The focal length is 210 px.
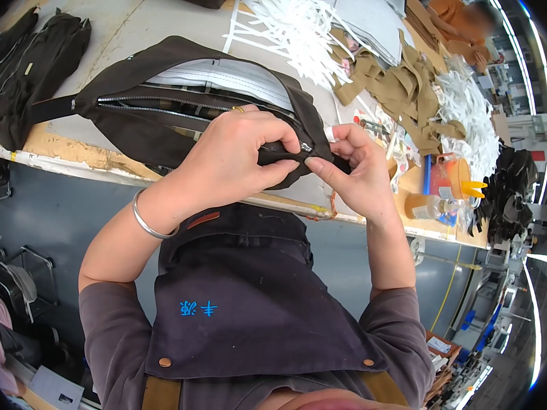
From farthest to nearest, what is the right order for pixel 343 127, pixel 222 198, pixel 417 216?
1. pixel 417 216
2. pixel 343 127
3. pixel 222 198

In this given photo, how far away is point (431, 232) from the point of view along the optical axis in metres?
0.52

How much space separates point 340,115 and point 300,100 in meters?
0.23

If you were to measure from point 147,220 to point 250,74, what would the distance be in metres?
0.18

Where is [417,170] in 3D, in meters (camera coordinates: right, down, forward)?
(0.407, -0.095, 0.489)

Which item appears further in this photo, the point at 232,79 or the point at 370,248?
the point at 370,248

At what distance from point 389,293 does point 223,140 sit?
0.32 m

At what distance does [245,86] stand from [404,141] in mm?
473

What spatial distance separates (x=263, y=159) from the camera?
0.682ft

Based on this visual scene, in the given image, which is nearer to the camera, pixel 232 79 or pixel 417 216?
pixel 232 79

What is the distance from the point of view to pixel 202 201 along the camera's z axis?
0.17 m

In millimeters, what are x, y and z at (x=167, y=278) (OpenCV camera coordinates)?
(-126, 89, 220)

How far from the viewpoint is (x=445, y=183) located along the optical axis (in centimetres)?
44.4

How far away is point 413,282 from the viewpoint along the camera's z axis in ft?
0.91

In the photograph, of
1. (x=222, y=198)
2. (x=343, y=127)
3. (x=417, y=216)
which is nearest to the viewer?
(x=222, y=198)

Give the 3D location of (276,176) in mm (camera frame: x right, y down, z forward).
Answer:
(3, -27, 198)

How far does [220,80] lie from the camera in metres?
0.18

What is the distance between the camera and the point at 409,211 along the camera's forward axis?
45.9cm

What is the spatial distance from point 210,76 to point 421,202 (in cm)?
50.9

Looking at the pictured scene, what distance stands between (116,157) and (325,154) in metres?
0.30

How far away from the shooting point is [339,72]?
386mm

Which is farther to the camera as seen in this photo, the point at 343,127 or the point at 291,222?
the point at 291,222

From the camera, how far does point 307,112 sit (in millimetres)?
203
